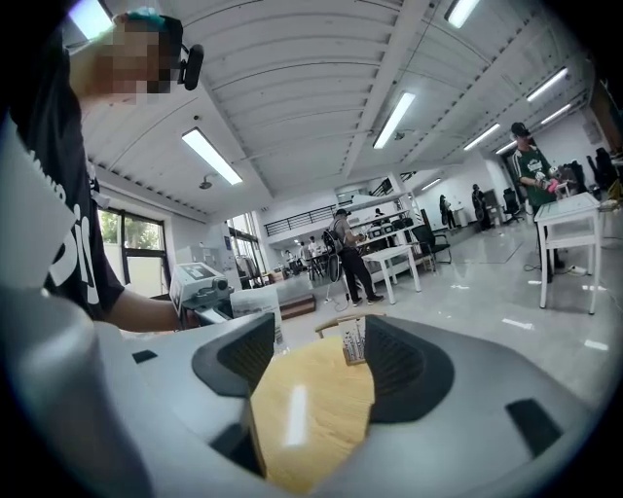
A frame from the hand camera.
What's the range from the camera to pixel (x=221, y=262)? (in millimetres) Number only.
3080
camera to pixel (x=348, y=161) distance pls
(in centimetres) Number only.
302.0
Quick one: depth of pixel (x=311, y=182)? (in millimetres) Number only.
3591
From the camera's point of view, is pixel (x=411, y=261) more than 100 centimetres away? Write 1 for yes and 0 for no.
1
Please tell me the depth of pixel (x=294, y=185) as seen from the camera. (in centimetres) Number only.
357.6
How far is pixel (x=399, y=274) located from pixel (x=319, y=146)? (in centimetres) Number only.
320.9
